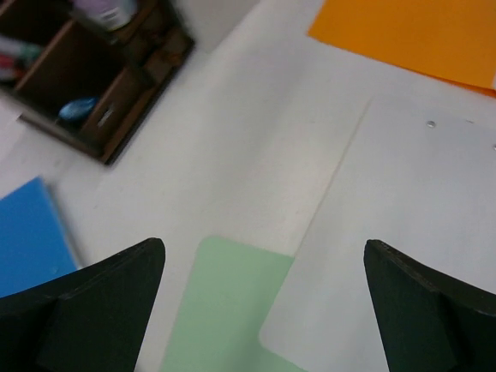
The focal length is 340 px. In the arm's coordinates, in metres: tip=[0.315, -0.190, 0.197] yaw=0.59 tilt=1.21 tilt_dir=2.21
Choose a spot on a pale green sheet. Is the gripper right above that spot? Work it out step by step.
Pale green sheet: pixel (232, 344)
Spot straight below the gripper: (296, 288)
Gap right in the image ~ -0.063 m
Gap up in the image ~ -0.053 m
Image right, in the arm's axes = (cos(yaw), sin(yaw)) = (cos(0.59), sin(0.59)) = (0.831, 0.556)
Image up, in the arm's axes = (-sin(yaw), cos(yaw)) = (-0.556, 0.831)
Move = gap right * image right + gap up * image up = -0.063 * (0.831, 0.556) + (-0.053) * (-0.556, 0.831) = (-0.023, -0.079) m
Goal = tip + move = (0.315, -0.190) + (-0.023, -0.079) = (0.292, -0.269) m
Distance to move = sqrt((-0.023)**2 + (-0.079)**2) = 0.082 m
Lined up (within 0.02 m)? 0.082 >= 0.02, so no
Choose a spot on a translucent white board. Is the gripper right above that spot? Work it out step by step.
Translucent white board: pixel (428, 241)
Spot straight below the gripper: (296, 288)
Gap right in the image ~ 0.135 m
Gap up in the image ~ 0.045 m
Image right, in the arm's axes = (cos(yaw), sin(yaw)) = (cos(0.59), sin(0.59)) = (0.831, 0.556)
Image up, in the arm's axes = (-sin(yaw), cos(yaw)) = (-0.556, 0.831)
Move = gap right * image right + gap up * image up = 0.135 * (0.831, 0.556) + 0.045 * (-0.556, 0.831) = (0.087, 0.112) m
Goal = tip + move = (0.315, -0.190) + (0.087, 0.112) = (0.402, -0.078) m
Distance to move = sqrt(0.087**2 + 0.112**2) = 0.142 m
Lined up (within 0.02 m)? 0.142 >= 0.02, so no
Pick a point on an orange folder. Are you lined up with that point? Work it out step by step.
Orange folder: pixel (420, 35)
Spot straight below the gripper: (296, 288)
Gap right in the image ~ 0.159 m
Gap up in the image ~ 0.303 m
Image right, in the arm's axes = (cos(yaw), sin(yaw)) = (cos(0.59), sin(0.59)) = (0.831, 0.556)
Image up, in the arm's axes = (-sin(yaw), cos(yaw)) = (-0.556, 0.831)
Move = gap right * image right + gap up * image up = 0.159 * (0.831, 0.556) + 0.303 * (-0.556, 0.831) = (-0.036, 0.340) m
Goal = tip + move = (0.315, -0.190) + (-0.036, 0.340) = (0.279, 0.150) m
Distance to move = sqrt((-0.036)**2 + 0.340**2) = 0.342 m
Lined up (within 0.02 m)? 0.342 >= 0.02, so no
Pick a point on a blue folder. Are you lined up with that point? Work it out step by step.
Blue folder: pixel (26, 249)
Spot straight below the gripper: (296, 288)
Gap right in the image ~ -0.297 m
Gap up in the image ~ 0.044 m
Image right, in the arm's axes = (cos(yaw), sin(yaw)) = (cos(0.59), sin(0.59)) = (0.831, 0.556)
Image up, in the arm's axes = (-sin(yaw), cos(yaw)) = (-0.556, 0.831)
Move = gap right * image right + gap up * image up = -0.297 * (0.831, 0.556) + 0.044 * (-0.556, 0.831) = (-0.271, -0.129) m
Goal = tip + move = (0.315, -0.190) + (-0.271, -0.129) = (0.044, -0.319) m
Distance to move = sqrt((-0.271)**2 + (-0.129)**2) = 0.300 m
Lined up (within 0.02 m)? 0.300 >= 0.02, so no
